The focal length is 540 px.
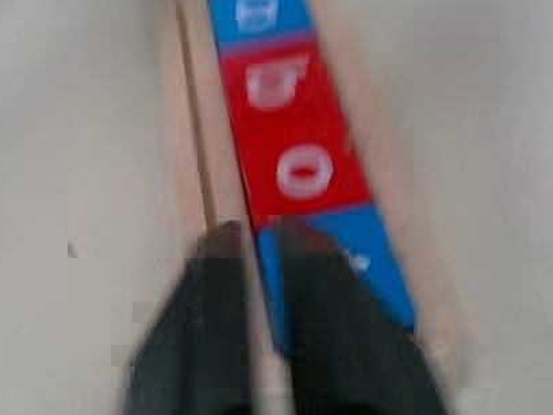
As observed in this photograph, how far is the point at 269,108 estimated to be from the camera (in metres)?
0.132

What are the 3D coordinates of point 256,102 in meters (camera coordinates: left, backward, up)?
(0.005, -0.133, 0.026)

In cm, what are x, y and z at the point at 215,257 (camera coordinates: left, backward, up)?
(0.9, -8.0, -0.7)

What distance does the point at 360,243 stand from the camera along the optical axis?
0.361 ft

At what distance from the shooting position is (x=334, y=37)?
15.1 centimetres

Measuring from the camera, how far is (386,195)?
0.124 metres

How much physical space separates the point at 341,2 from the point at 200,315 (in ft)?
0.448

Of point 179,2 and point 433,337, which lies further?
point 179,2

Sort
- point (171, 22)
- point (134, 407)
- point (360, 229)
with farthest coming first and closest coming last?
point (171, 22), point (360, 229), point (134, 407)

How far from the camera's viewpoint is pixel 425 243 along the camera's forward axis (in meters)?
0.130

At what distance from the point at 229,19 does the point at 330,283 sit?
9.9cm

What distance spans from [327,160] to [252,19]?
5.2 cm

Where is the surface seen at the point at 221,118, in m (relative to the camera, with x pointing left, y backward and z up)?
(0.015, -0.139, 0.023)

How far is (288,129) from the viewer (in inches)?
5.03

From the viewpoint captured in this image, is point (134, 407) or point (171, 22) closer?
point (134, 407)

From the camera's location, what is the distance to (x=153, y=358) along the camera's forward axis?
2.60 inches

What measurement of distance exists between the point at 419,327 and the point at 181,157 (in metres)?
0.070

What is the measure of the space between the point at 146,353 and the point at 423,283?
7.1 cm

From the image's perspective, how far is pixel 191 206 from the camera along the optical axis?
5.19 inches

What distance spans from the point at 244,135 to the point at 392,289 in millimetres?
51

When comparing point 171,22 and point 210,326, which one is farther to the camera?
point 171,22

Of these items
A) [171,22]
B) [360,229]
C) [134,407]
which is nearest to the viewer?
[134,407]

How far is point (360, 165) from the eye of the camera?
12.1 centimetres
